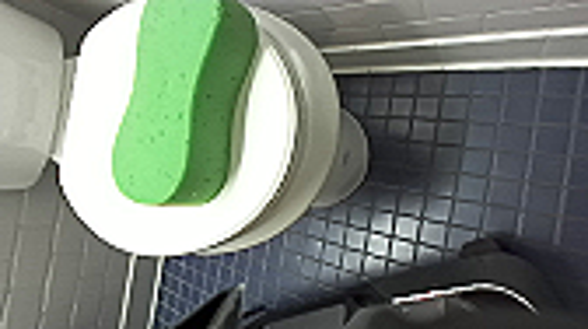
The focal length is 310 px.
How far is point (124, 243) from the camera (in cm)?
41.5
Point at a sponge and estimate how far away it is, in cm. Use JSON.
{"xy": [183, 99], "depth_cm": 28.6}
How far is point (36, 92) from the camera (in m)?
0.561
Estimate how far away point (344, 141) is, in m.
0.588
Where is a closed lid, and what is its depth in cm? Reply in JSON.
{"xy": [271, 166], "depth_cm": 30.2}
